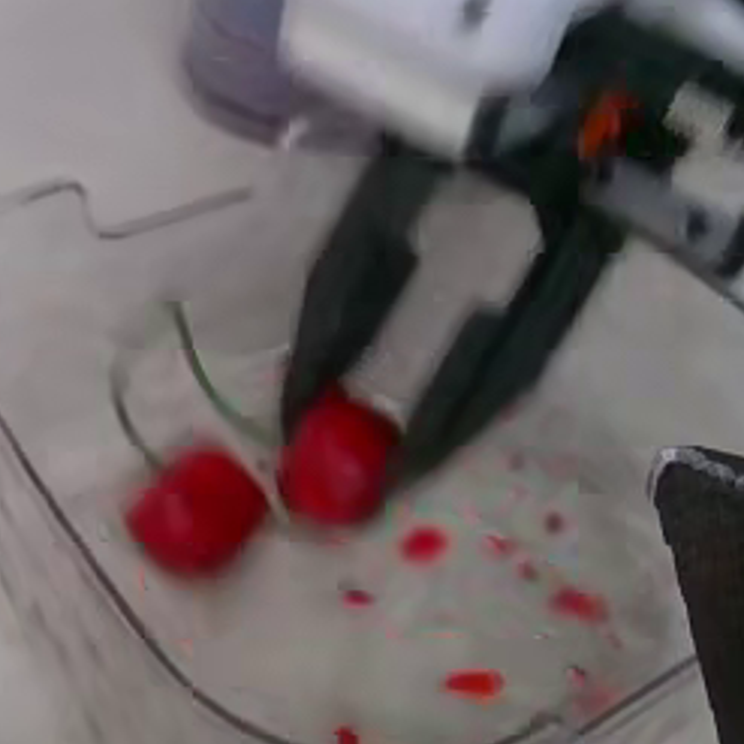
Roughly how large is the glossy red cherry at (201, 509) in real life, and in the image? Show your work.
Real size ≈ 2.9 cm
Endpoints: (152, 559), (244, 467)
Apparent size = √((244 − 152)² + (559 − 467)²) = 130 px
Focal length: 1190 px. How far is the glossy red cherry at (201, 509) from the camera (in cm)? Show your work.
Depth = focal length × real size / apparent size = 1190 × 2.9 / 130 = 26.5 cm
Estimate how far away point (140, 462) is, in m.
0.280
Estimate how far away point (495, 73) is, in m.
0.159
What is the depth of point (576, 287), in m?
0.238
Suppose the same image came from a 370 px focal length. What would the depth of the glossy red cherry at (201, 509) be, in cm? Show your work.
Depth = focal length × real size / apparent size = 370 × 2.9 / 130 = 8.3 cm
